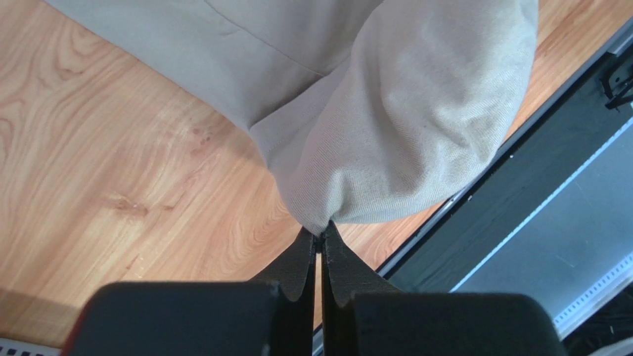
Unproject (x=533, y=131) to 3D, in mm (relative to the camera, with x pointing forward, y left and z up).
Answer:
(389, -260, 61)

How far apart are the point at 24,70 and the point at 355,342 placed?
0.937 ft

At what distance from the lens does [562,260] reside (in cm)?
55.3

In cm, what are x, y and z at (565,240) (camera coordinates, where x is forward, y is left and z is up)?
(52.4, -40.5, -9.7)

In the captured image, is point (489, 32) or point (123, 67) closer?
point (489, 32)

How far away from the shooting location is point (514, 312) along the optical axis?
0.031 metres

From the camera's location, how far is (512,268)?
0.511 m

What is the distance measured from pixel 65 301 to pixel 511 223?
21.33 inches

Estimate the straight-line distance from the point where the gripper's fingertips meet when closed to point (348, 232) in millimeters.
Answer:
229

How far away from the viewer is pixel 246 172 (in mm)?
298

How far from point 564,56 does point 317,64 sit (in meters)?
0.290

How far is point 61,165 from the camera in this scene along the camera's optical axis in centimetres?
24.7

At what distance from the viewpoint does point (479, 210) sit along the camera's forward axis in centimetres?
42.4

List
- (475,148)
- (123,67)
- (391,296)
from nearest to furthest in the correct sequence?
(391,296), (475,148), (123,67)

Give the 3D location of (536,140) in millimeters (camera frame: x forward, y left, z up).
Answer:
(396, -269, 51)

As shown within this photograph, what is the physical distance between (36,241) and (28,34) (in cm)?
16.6

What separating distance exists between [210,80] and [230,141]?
0.184 ft

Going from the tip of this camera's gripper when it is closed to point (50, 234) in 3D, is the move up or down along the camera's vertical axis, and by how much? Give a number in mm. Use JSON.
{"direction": "down", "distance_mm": 26}

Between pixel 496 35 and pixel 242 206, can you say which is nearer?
pixel 496 35

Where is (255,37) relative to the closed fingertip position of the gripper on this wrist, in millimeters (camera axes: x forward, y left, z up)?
(90, 48, 127)

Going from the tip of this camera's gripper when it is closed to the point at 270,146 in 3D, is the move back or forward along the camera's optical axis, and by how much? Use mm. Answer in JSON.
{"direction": "forward", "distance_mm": 94}

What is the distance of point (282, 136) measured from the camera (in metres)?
0.240

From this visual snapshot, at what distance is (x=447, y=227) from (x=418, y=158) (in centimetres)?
31.7

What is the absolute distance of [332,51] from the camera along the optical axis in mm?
257

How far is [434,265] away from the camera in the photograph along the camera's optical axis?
0.446m

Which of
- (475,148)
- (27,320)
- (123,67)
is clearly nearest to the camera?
(475,148)

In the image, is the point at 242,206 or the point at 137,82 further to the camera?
the point at 242,206
